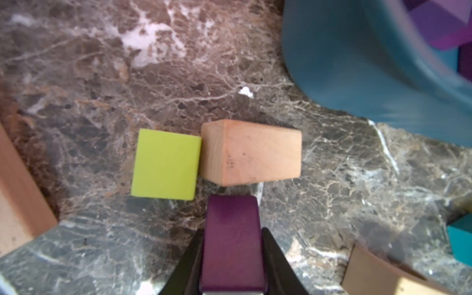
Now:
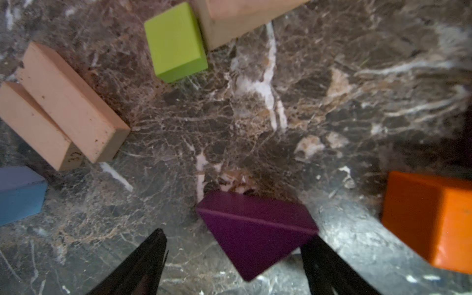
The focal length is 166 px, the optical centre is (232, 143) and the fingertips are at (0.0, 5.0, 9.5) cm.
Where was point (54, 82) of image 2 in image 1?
out of view
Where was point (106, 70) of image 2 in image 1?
[52, 129]
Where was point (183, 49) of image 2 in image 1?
[177, 185]
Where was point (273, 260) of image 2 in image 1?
out of view
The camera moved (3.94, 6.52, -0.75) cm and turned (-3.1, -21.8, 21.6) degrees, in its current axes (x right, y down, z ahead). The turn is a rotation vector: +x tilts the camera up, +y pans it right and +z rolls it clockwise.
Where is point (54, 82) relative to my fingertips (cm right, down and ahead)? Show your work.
Same point in image 1: out of view, so can't triangulate
Depth by eye ≈ 11.1 cm
Right of the camera ≈ -11.9 cm
Down from the camera ≈ -3.8 cm
Offset = (right, down, depth) − fingertips = (-11.9, -3.8, 11.1) − (0.0, 5.0, 9.5) = (-11.9, -8.8, 1.6) cm
Is that point where the fingertips would close? no
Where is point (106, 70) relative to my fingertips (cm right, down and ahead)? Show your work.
Same point in image 1: (52, 129)
Lens distortion: small
With the camera's turn undone = (52, 129) rotated by (3.1, 21.8, -21.6) degrees = (156, 165)
Parallax in y = 165 − 70 = 95 px
Pixels from centre = 165 − 143 = 22 px
Depth = (focal length × move down − pixels from centre × move ahead) / parallax = (166 × 6.52 − 22 × (-0.75)) / 95 = (1082.32 − (-16.5)) / 95 = 1098.82 / 95 = 11.6 cm
Right of the camera ≈ -8.8 cm
Down from the camera ≈ -4.8 cm
Offset = (right, down, depth) − fingertips = (-8.8, -4.8, 11.6) − (0.0, 5.0, 9.5) = (-8.8, -9.8, 2.1) cm
Is that point where the fingertips would close? no
